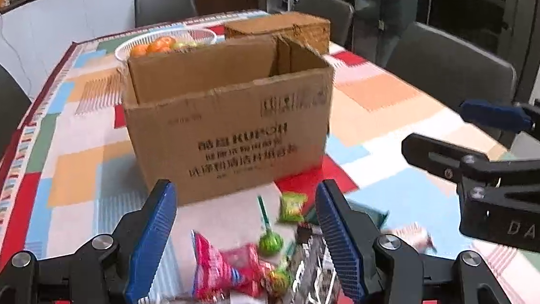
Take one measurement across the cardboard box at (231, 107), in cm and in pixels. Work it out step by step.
True size ≈ 20.2 cm
Edge pixels: (220, 43), (246, 187)
Apparent size = √((246 - 220)² + (187 - 43)²) = 146 px
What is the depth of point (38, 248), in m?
0.276
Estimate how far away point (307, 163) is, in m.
0.381
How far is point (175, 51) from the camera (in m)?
0.395
